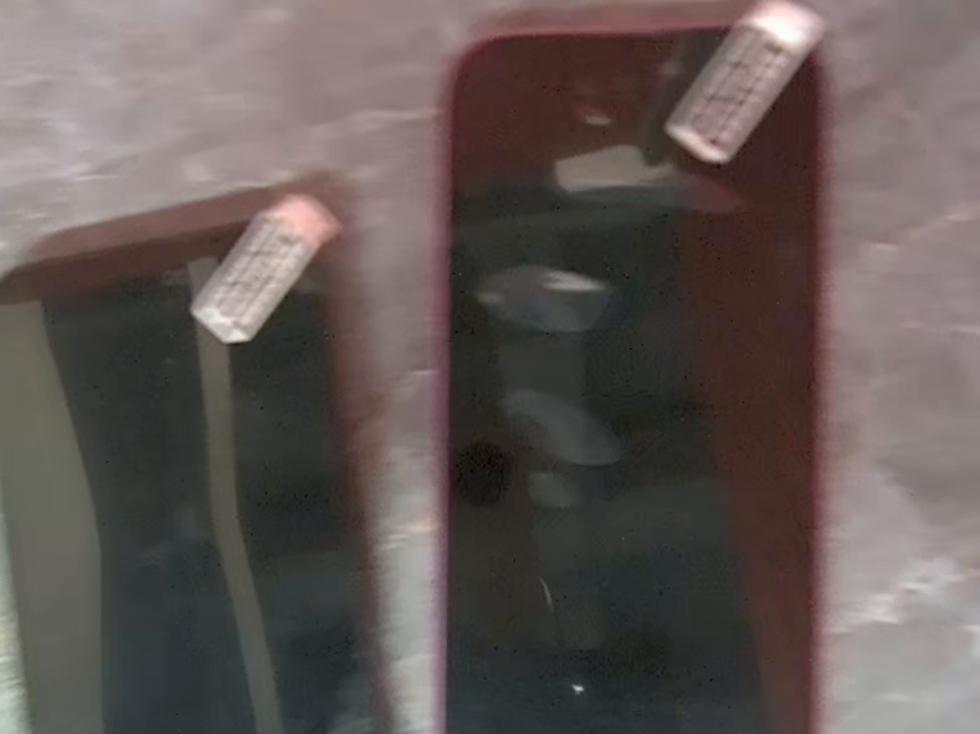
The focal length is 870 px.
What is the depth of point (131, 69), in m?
0.18
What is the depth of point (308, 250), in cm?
16.6
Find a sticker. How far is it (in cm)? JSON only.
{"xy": [291, 232], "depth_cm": 16.6}
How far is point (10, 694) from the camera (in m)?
0.18
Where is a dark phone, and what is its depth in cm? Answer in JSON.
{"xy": [171, 466], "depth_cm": 16.9}
